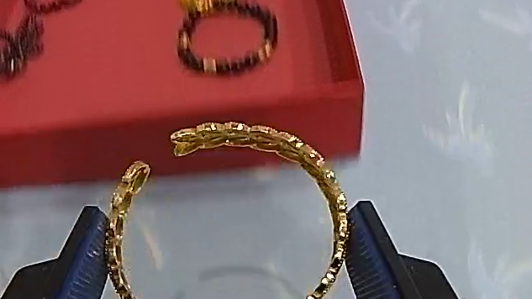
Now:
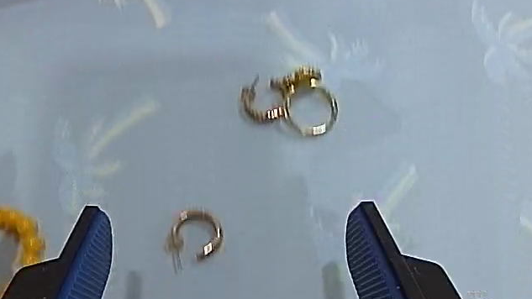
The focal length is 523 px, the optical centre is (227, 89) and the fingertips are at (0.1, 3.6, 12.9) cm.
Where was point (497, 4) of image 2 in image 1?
[498, 243]
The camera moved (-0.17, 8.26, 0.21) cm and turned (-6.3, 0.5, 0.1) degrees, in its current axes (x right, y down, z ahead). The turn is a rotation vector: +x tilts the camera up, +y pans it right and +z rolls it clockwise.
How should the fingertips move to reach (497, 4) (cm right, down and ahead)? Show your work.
Match in image 1: (498, 243)
Lens distortion: too large to triangulate
Estimated depth ≈ 20.6 cm
Right of the camera ≈ 11.9 cm
Down from the camera ≈ -3.8 cm
Offset = (right, down, depth) - fingertips = (11.9, -3.8, 20.6) - (0.1, 3.6, 12.9) = (11.8, -7.4, 7.7) cm
Between the fingers? no
